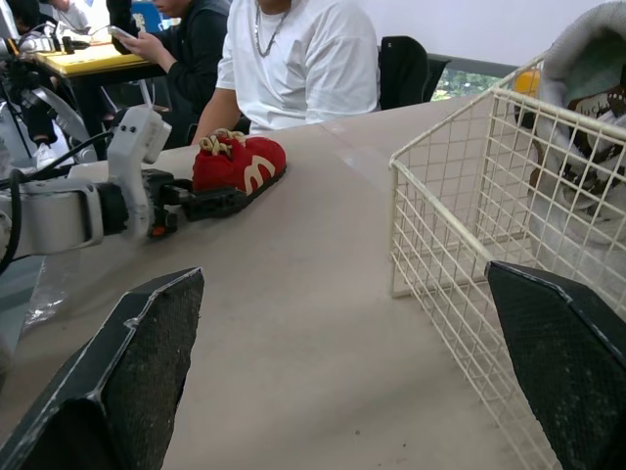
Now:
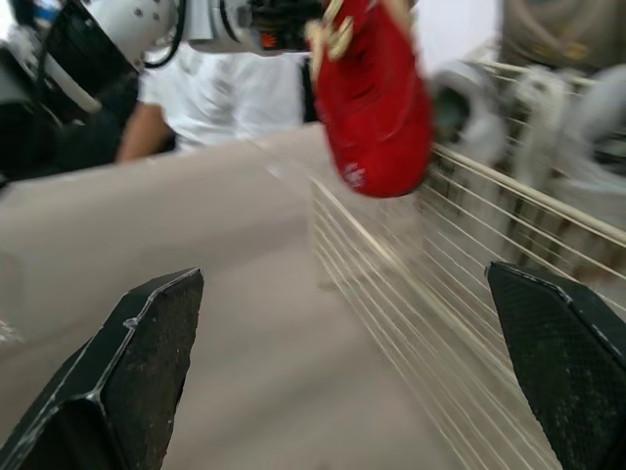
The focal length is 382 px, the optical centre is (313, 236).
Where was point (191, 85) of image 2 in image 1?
[264, 67]
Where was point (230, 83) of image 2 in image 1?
[303, 64]
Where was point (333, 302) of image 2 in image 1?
[409, 317]
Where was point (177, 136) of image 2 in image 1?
[250, 122]
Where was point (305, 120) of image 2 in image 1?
[382, 107]
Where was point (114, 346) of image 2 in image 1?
on the gripper
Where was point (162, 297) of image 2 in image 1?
on the gripper
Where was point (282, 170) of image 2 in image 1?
[354, 157]
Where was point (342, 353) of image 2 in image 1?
[421, 389]
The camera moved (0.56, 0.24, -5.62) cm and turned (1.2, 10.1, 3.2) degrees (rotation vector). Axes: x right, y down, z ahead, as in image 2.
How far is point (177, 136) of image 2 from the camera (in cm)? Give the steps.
Same point in image 1: (250, 122)
Lens distortion: small
With the camera's turn undone = (250, 122) rotated by (-1.2, -10.1, -3.2) degrees = (172, 131)
Disparity in x = 172 − 177 = -5 px, too small to triangulate
Estimated depth ≈ 96.5 cm
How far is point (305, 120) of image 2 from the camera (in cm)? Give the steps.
Same point in image 1: (382, 107)
Lens distortion: small
With the camera's turn undone = (382, 107) rotated by (-1.2, -10.1, -3.2) degrees = (307, 116)
Disparity in y = 116 − 120 = -4 px, too small to triangulate
Estimated depth ≈ 87.0 cm
